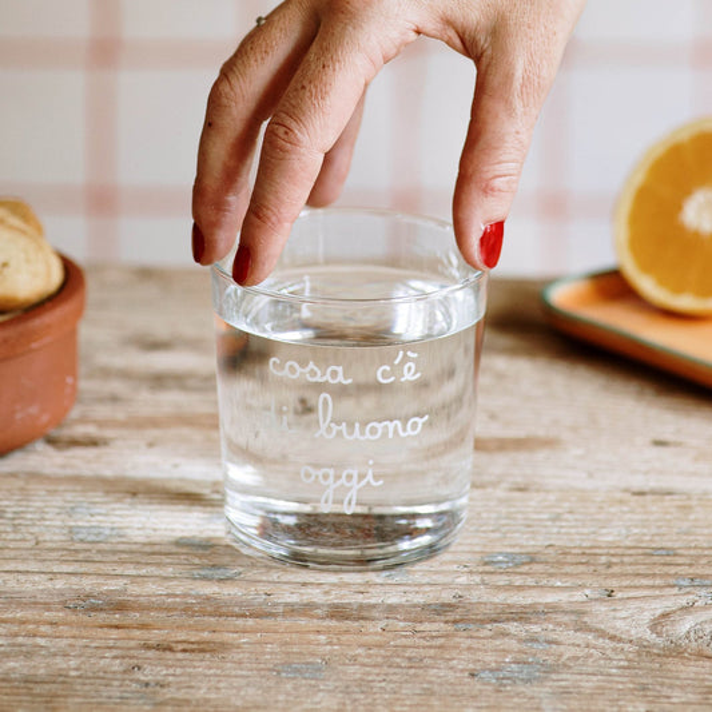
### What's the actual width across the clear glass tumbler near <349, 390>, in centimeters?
7.9

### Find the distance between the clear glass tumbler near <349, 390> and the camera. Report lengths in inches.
17.1

